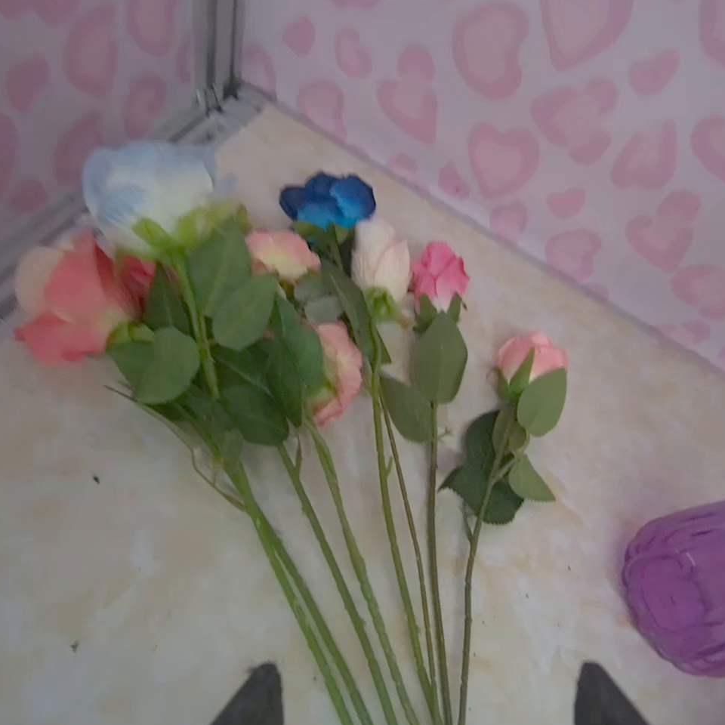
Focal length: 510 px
Prompt: How far must I translate sideways so my jaws align with the small pink bud at (542, 360), in cm? Just the number. Positive means left.
Response: -9.3

Prompt: State the distance between the gripper fingertips and the loose green-stemmed artificial flowers at (330, 388). Give it in cm. Just the number.
Response: 25.5

Prompt: To center the gripper on the pale blue-white bloom at (146, 186), go left or right?
Response: left

Prompt: With depth held fixed, what translation aligns the gripper with the dark blue bloom at (326, 201), in cm? Just the number. Use signs: + is left and down.
Response: [+8.0, -4.0]

Prompt: If the gripper moves 55 centimetres in the direction it points, is it still short of the small pink bud at (542, 360), or not? Yes or no?
Response: no

Prompt: The dark blue bloom at (326, 201) — how far ahead of the fingertips along the approach axis, in cm? Just the number.
Response: 36.0

